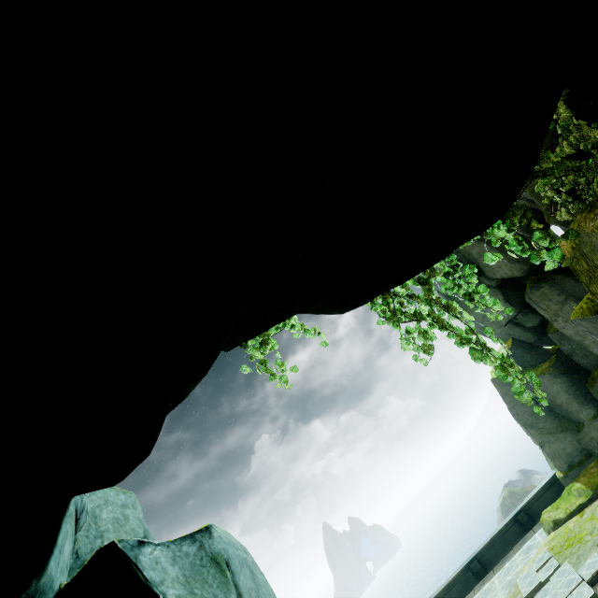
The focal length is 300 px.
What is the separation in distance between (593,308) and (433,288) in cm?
248

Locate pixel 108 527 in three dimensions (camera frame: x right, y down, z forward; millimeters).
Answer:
(-1779, 2137, 2797)

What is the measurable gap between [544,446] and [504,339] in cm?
596

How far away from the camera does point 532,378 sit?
3.82 meters

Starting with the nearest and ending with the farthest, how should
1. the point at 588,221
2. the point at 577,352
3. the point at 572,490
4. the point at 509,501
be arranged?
the point at 588,221 < the point at 572,490 < the point at 577,352 < the point at 509,501

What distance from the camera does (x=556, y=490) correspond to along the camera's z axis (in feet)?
53.3

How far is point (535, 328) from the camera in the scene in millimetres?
16922

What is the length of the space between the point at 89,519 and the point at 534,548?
19872 mm

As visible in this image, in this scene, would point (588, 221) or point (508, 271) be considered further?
point (508, 271)

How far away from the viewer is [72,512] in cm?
230

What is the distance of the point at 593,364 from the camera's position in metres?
14.4

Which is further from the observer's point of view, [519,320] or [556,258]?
[519,320]

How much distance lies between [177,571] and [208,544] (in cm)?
38

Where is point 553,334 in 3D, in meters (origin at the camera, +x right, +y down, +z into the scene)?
(13.27, 1.88, 15.59)

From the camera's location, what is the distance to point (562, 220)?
17.5 ft

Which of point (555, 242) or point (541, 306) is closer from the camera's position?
point (555, 242)

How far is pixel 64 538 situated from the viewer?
2043 mm

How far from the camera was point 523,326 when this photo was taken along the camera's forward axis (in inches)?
676

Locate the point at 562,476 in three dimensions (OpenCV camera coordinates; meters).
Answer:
(12.93, 8.70, 14.70)

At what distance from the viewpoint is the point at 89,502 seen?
2.82 meters

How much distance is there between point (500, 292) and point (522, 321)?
233 centimetres

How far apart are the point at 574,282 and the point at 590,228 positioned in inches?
513

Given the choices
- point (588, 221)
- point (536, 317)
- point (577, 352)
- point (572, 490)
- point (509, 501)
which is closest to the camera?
point (588, 221)
